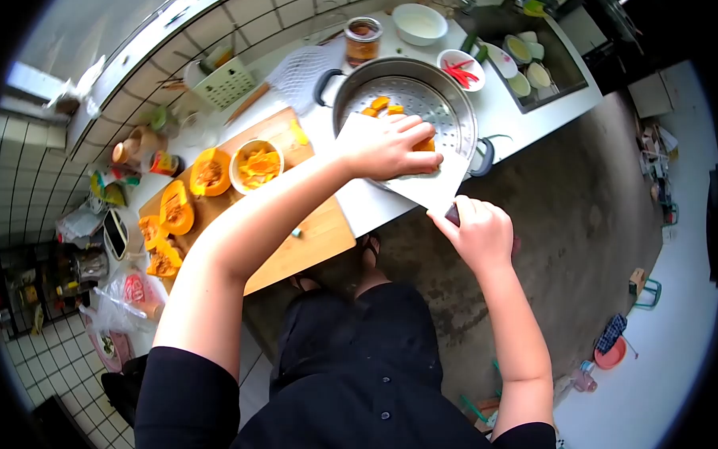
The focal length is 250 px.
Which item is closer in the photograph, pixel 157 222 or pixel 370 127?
pixel 370 127

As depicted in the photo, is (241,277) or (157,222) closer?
(241,277)

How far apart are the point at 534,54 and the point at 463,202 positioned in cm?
90.7

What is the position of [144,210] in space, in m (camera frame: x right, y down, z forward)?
(-0.613, -0.041, 0.500)

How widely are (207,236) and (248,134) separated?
0.387m

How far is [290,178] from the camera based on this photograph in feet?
0.947

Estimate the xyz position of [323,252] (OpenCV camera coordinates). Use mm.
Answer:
(-79, 61, 536)

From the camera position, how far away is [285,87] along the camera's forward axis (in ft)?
1.580

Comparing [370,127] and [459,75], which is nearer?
[370,127]

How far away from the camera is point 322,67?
49.6 centimetres

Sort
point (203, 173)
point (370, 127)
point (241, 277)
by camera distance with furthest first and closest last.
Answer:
point (203, 173) > point (370, 127) > point (241, 277)

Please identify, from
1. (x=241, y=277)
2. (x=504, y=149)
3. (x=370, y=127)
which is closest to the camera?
(x=241, y=277)

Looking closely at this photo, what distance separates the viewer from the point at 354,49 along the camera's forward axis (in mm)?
444

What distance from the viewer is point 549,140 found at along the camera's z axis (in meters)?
1.021

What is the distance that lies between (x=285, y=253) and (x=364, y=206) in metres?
0.208

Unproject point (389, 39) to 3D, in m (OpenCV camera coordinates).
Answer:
(0.085, -0.500, 0.519)

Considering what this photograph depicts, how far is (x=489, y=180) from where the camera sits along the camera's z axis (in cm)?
138.4

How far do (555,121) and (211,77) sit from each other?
3.131 feet

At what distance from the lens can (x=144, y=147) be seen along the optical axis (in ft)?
1.330

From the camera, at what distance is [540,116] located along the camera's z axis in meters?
0.542

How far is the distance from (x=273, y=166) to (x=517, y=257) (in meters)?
1.480

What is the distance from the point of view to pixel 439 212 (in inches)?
13.21

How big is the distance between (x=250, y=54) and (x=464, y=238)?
2.131ft
